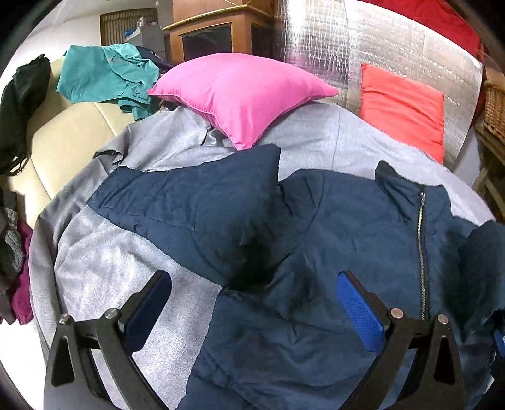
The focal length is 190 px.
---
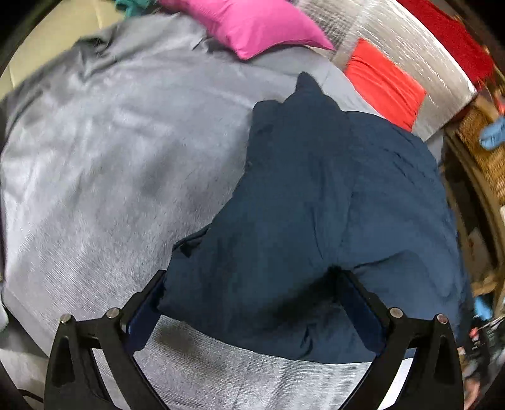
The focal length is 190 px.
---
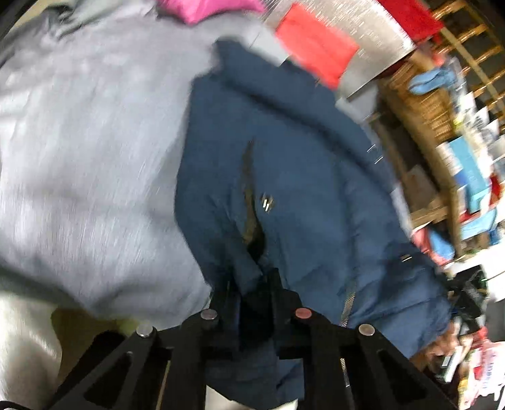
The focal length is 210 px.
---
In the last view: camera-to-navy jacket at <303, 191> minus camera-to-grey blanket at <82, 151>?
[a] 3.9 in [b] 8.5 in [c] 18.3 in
[a] 3.9 in
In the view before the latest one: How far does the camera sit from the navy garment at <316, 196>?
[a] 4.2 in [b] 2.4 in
[a] 4.2 in
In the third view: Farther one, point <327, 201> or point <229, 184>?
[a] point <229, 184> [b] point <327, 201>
[b] point <327, 201>
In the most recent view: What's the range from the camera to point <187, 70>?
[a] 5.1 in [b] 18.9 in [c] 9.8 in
[c] 9.8 in
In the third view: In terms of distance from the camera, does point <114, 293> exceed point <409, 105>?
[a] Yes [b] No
[b] No
